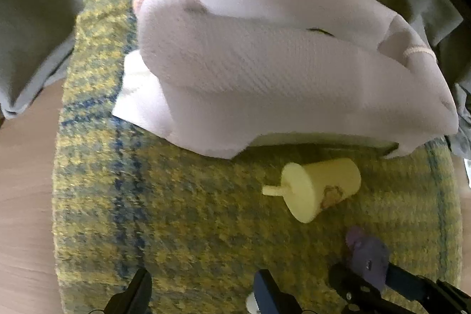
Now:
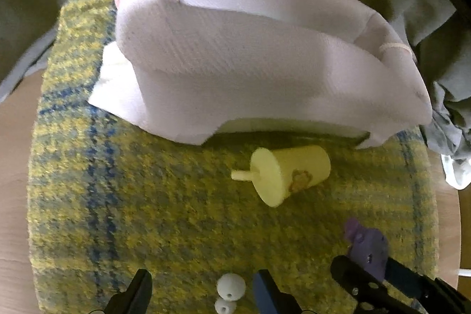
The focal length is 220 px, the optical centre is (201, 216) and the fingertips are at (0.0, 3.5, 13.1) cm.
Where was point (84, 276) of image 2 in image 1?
[112, 290]
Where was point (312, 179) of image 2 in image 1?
[343, 194]
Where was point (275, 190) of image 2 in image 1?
[306, 205]
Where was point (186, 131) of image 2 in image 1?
[215, 145]
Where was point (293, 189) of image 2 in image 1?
[324, 205]
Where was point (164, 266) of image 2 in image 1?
[193, 282]
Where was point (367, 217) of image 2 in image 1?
[394, 229]
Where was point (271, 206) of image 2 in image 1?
[302, 222]
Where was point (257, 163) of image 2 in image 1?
[288, 178]
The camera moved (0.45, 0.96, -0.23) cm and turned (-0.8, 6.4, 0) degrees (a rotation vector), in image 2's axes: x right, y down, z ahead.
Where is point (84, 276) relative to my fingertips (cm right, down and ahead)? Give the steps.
Match in image 1: (112, 290)
Lens distortion: noticeable, but triangulation still works here
Without the rotation = (112, 290) rotated by (0.8, -6.4, 0) degrees = (82, 290)
Shift in y = 290 - 276 = 14 px
Pixels from centre = 290 - 216 = 74 px
Depth = (focal length * move down - pixels from centre * move ahead) / shift = (220 * 0.96 - 74 * (-0.23)) / 14 = (211.2 - (-17.02)) / 14 = 228.22 / 14 = 16.3 cm
Right of the camera ~ -9.9 cm
Down from the camera ~ 5.1 cm
From the fingertips = (right, down, depth) - fingertips = (-9.9, 5.1, 16.3) - (0.0, 3.5, 13.1) = (-9.9, 1.6, 3.2) cm
Between the fingers? no
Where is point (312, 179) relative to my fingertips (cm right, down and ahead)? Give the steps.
Match in image 1: (343, 194)
Lens distortion: too large to triangulate
Depth ~ 14.2 cm
Right of the camera ~ 8.0 cm
Down from the camera ~ -2.6 cm
From the fingertips = (right, down, depth) - fingertips = (8.0, -2.6, 14.2) - (0.0, 3.5, 13.1) = (8.0, -6.1, 1.1) cm
Between the fingers? no
